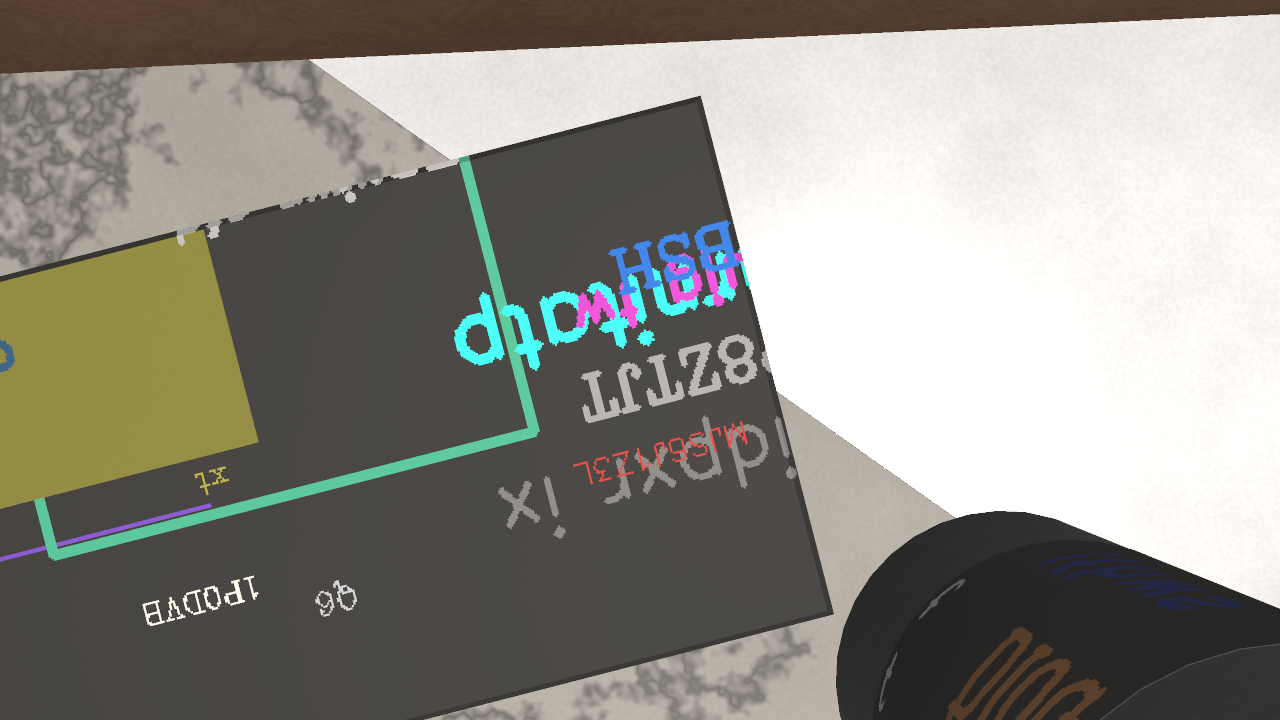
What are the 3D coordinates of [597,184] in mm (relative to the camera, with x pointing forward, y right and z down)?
(179, -5, -22)

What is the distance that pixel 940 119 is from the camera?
0.253 metres

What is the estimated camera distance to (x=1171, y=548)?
0.254 m

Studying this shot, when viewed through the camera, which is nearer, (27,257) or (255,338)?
(255,338)

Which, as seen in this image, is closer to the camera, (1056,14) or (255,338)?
(255,338)

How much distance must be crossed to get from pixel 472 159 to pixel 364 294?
22 mm

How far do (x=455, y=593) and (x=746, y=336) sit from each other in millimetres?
49

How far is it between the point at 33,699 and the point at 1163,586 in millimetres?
141

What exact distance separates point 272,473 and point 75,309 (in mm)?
32

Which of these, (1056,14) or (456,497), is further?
(1056,14)

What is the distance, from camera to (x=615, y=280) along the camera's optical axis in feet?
0.589

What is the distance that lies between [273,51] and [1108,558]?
0.159 metres

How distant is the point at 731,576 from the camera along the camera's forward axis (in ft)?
0.590

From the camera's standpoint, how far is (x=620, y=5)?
0.737 ft

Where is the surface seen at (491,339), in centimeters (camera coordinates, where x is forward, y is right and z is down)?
(17.9, -1.9, -0.3)

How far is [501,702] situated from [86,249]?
0.111 meters

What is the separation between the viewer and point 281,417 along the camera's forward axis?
0.180 metres

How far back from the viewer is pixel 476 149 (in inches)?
9.98

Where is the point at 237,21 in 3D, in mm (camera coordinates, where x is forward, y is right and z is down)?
(223, -63, -53)

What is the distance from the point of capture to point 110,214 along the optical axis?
25.7 cm

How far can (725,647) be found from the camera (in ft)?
0.843
